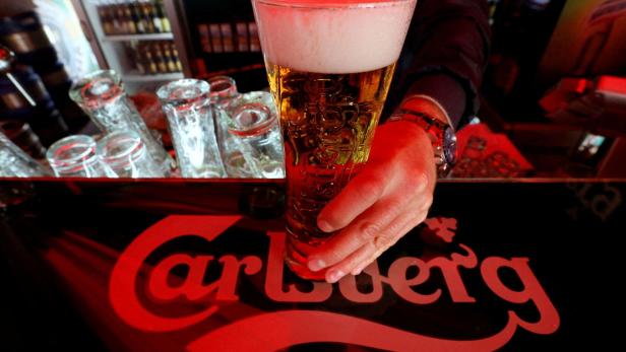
Measured from the camera, the spot at pixel (598, 188) is 0.442 meters away.
The depth of the spot at pixel (181, 266) is 0.359 meters.
From where the picture was taken, the upside down glass near (116, 111) is about 0.481 meters away.
A straight line from the watch near (435, 135) to the upside down glass near (116, 111) would be 0.367 meters long.
Relative to the camera, the watch near (435, 135) sits at a depth of 0.417 meters.
The depth of the spot at pixel (212, 262) is 0.361 meters.
The spot at pixel (200, 238) is at a depth of 0.382 meters.
The direct distance between the spot at pixel (212, 262) and the spot at pixel (598, 188) works out to 0.413 meters.
